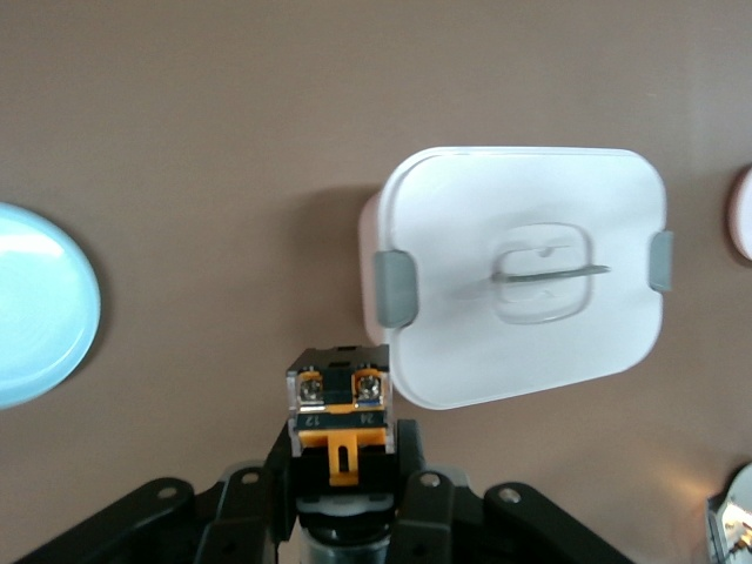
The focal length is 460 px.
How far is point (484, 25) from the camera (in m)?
0.56
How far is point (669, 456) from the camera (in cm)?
75.9
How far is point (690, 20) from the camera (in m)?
0.67
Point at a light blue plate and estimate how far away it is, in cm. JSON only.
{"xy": [48, 281], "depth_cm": 42.5}
